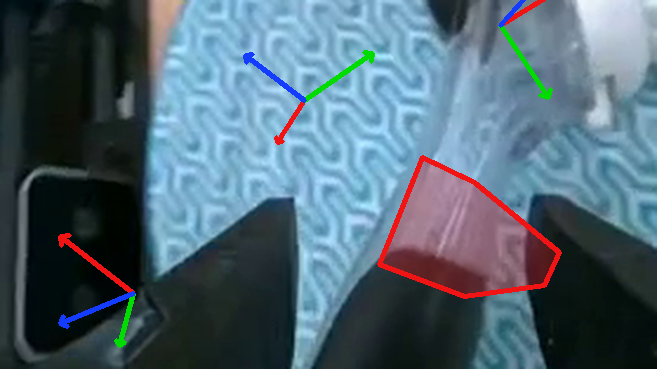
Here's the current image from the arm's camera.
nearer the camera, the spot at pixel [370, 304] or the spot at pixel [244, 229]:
The spot at pixel [244, 229].
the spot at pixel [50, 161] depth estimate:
193 millimeters.
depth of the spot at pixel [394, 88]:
182 millimeters.
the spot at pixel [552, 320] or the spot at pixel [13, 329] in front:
The spot at pixel [552, 320].
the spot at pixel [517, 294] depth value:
179 millimeters.
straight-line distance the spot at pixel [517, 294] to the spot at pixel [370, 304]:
57 millimeters.
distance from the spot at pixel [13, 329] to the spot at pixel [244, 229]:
99 millimeters.
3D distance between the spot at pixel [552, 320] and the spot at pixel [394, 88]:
88 millimeters.
